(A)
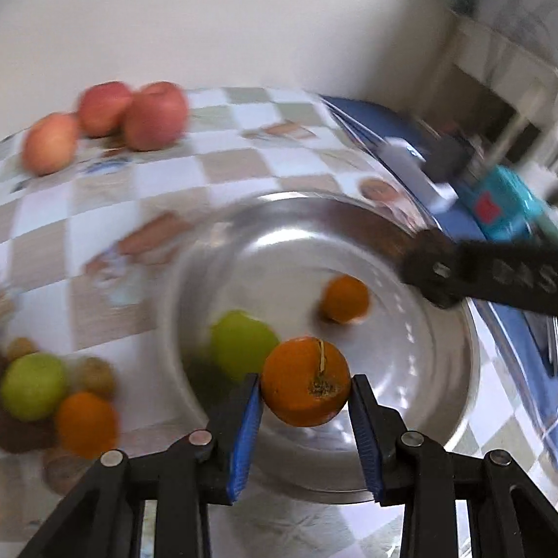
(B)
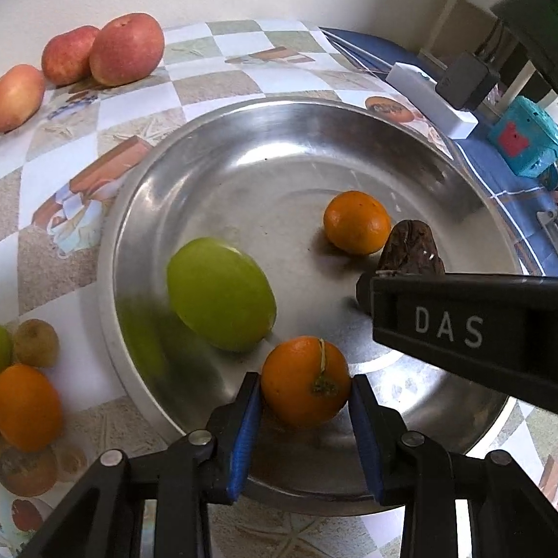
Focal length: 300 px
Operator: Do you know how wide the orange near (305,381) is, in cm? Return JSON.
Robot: {"value_cm": 3.4}
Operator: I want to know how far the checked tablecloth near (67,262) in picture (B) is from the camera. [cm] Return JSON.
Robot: {"value_cm": 13.0}
